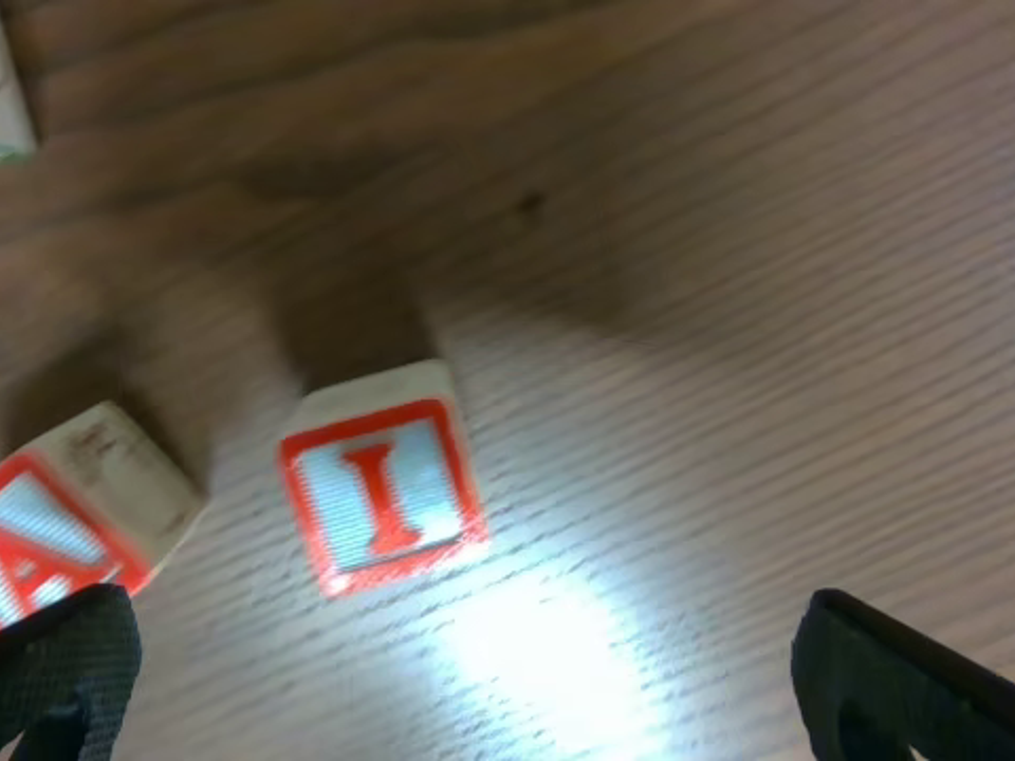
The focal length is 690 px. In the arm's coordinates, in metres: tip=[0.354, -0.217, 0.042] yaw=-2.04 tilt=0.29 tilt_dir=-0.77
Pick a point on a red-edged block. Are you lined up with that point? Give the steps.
Red-edged block: at (377, 472)
Spot straight below the gripper: (443, 559)
Gap right in the picture ~ -0.010 m
Gap up in the picture ~ 0.016 m
Picture right, in the arm's axes = (cos(yaw), sin(yaw)) = (cos(-2.04), sin(-2.04)) = (-0.452, -0.892)
Picture up, in the arm's axes = (-sin(yaw), cos(yaw)) = (0.892, -0.452)
Move = gap right * picture right + gap up * picture up = -0.010 * (-0.452, -0.892) + 0.016 * (0.892, -0.452) = (0.019, 0.002) m
New position = tip + move = (0.354, -0.217) + (0.019, 0.002) = (0.373, -0.215) m
Length of the move = sqrt(0.019**2 + 0.002**2) = 0.019 m
Lined up (within 0.02 m)? 0.019 < 0.02, so yes
